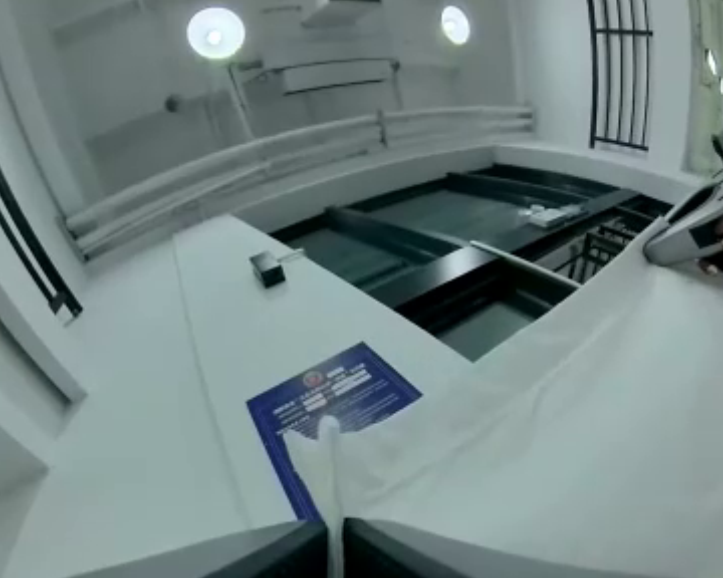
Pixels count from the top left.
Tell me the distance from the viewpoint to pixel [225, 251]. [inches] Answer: 61.2 in.
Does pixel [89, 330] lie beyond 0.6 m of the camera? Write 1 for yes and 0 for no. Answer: 1
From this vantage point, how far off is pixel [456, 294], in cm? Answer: 146.3 cm.
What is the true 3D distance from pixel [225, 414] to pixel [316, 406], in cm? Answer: 20.3 cm.
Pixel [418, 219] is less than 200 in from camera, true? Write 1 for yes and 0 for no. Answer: 1
